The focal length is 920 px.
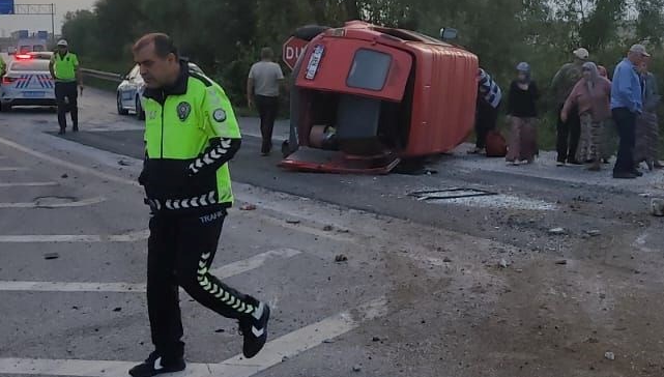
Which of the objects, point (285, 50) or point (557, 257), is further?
point (285, 50)

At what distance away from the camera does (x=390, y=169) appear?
44.4ft

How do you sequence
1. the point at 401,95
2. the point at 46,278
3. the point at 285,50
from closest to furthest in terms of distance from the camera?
the point at 46,278, the point at 401,95, the point at 285,50

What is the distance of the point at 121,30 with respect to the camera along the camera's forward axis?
7118 centimetres

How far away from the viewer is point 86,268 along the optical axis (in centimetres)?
779

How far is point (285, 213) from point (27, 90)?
17986 mm

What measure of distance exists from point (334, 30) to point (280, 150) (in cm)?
337

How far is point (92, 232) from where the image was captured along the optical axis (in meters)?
9.34

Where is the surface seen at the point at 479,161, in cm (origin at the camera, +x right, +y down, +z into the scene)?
(247, -46, 1538)

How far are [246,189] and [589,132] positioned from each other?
5.48 m

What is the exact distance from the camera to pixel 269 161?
49.6 ft

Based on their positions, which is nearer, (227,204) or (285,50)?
(227,204)

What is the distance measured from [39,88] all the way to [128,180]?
14451 millimetres

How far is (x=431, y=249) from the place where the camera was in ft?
27.2

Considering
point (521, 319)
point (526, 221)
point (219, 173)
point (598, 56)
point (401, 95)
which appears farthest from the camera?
point (598, 56)

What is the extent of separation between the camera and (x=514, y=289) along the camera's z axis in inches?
267

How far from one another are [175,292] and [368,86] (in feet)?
27.8

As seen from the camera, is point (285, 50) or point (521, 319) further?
point (285, 50)

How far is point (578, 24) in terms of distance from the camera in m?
37.5

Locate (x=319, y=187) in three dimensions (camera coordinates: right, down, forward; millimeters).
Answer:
(-154, -8, 12121)

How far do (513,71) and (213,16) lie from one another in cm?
1612

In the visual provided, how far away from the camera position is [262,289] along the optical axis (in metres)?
6.99

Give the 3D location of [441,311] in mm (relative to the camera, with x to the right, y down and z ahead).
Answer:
(748, 835, 6252)
